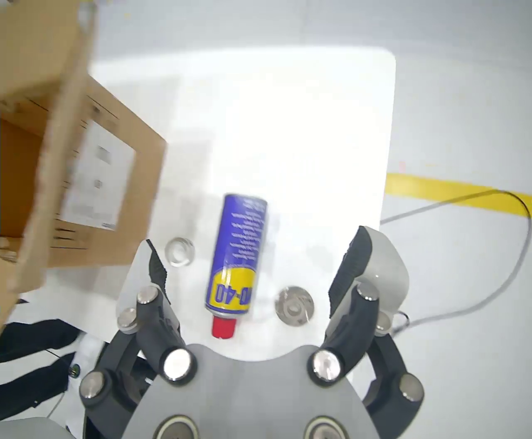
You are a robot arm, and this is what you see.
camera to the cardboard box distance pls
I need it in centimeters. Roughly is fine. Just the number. 28
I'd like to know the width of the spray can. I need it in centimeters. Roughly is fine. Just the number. 6
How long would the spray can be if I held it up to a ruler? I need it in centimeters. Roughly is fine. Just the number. 19
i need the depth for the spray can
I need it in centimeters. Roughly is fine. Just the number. 26
